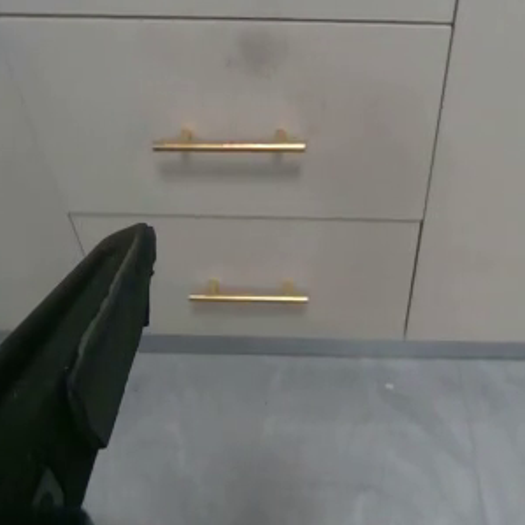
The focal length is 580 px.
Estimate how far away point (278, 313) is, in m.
0.83
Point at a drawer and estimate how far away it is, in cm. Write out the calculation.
Pixel: (130, 81)
Endpoints: (32, 114), (434, 122)
Span in the image = √((434 − 32)² + (122 − 114)²) = 402 px
True span ≈ 41.7 cm
Depth = focal length × true span / span in the image = 580 × 41.7 / 402 = 60.2 cm
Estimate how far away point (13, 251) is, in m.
0.73
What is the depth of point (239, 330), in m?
0.86
